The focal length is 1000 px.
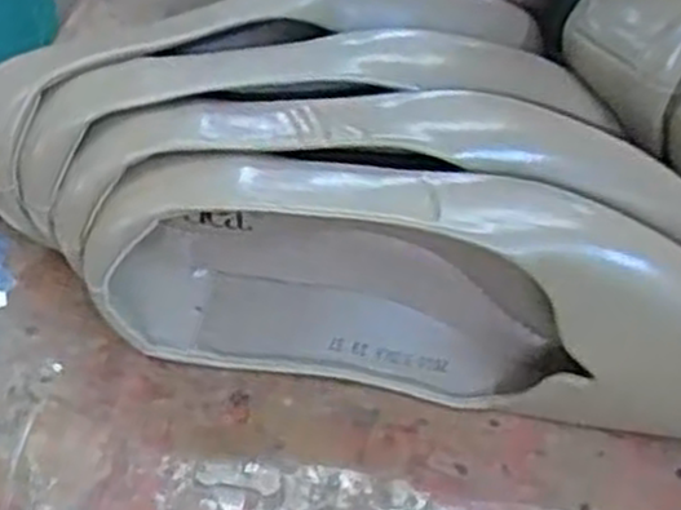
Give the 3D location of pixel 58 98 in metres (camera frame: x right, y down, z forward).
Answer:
(-0.100, -0.055, 0.348)

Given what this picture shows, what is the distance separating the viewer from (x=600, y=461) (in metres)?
0.348

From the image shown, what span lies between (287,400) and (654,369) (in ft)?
0.404

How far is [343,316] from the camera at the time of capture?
365 mm

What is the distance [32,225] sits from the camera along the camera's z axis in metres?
0.371

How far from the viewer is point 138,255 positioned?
37.6 cm

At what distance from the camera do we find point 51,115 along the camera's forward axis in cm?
34.9

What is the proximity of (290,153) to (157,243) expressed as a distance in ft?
0.245

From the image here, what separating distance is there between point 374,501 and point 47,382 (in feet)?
0.402

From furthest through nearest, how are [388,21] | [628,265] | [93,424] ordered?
[388,21] → [93,424] → [628,265]

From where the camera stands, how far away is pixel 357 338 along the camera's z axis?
1.192ft

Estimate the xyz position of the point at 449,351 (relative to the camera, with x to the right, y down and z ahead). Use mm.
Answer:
(38, 34, 363)

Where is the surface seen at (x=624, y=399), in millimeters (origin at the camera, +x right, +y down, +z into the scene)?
(91, 46, 332)

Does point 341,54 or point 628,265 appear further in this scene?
point 341,54

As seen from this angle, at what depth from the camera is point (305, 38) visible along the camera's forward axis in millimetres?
378

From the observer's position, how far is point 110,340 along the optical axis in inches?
14.49

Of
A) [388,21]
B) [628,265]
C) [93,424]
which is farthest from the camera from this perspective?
[388,21]

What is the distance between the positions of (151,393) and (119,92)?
4.22 inches

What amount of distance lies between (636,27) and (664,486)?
15.7 centimetres

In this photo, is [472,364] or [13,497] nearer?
[13,497]

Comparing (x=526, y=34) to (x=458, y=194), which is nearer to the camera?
(x=458, y=194)

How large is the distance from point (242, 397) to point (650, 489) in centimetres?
14.0

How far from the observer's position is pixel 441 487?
13.33 inches
